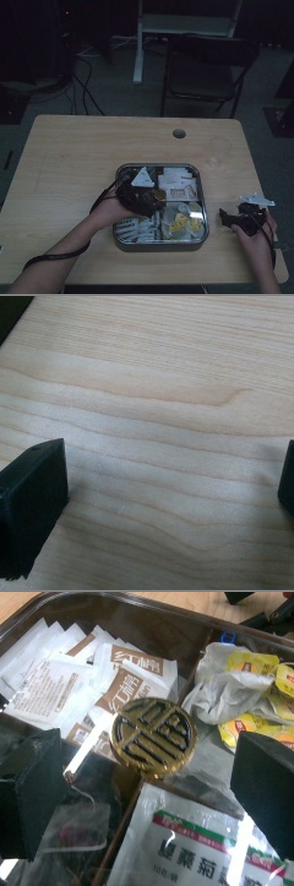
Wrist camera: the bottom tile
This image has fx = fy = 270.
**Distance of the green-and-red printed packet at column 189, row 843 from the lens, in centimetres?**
About 11.9cm.

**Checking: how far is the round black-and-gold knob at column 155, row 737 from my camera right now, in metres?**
About 0.097m.

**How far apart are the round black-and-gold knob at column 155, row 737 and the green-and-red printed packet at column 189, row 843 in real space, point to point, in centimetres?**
About 5.4cm.

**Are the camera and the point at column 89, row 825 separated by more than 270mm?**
No.

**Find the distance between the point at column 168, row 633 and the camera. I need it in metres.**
About 0.208m.

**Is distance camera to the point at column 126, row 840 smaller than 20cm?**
Yes.

